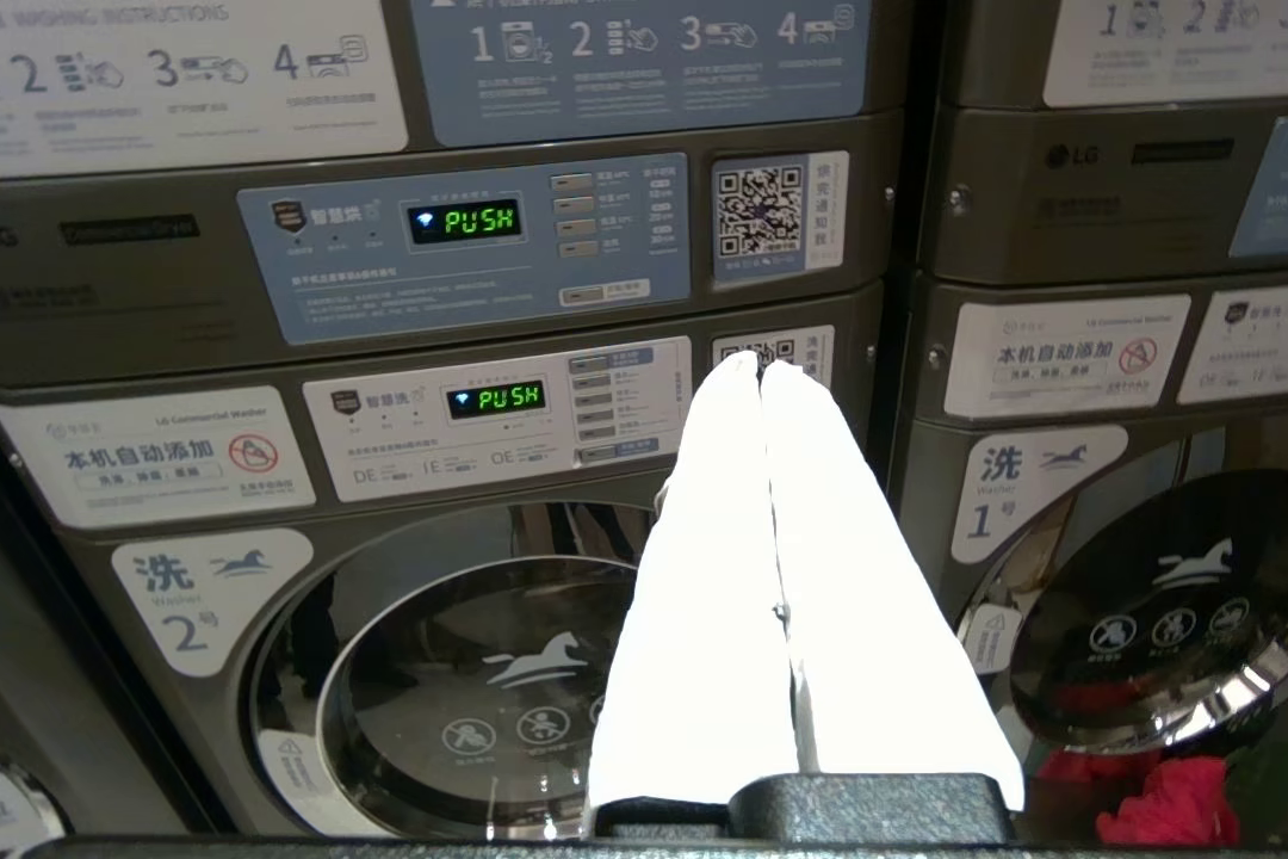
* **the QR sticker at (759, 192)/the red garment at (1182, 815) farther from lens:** the red garment
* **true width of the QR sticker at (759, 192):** 0.064 meters
